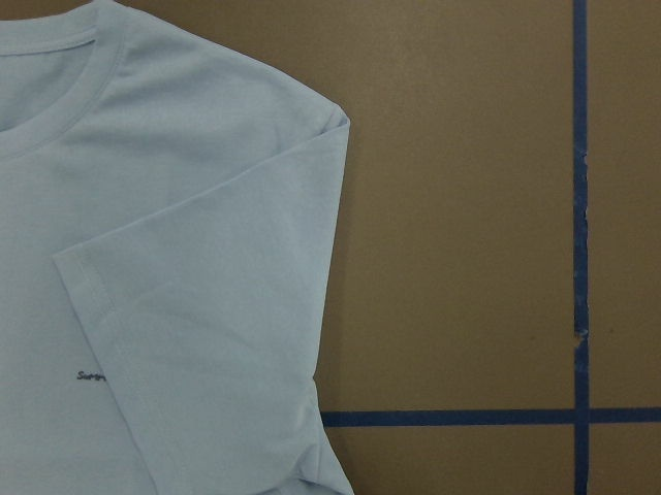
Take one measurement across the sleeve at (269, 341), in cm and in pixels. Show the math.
Actual size ≈ 18.3 cm
Edges: (201, 192), (323, 457)
Size in pixels = sqrt((323 - 201)^2 + (457 - 192)^2) = 292 px
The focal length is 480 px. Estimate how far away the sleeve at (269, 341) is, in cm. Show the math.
Depth = focal length * actual size / size in pixels = 480 * 18.3 / 292 = 30.1 cm
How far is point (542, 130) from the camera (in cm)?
32.4
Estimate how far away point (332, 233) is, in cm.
30.9
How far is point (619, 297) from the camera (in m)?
0.322
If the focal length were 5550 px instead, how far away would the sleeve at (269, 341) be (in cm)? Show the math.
Depth = focal length * actual size / size in pixels = 5550 * 18.3 / 292 = 347.8 cm
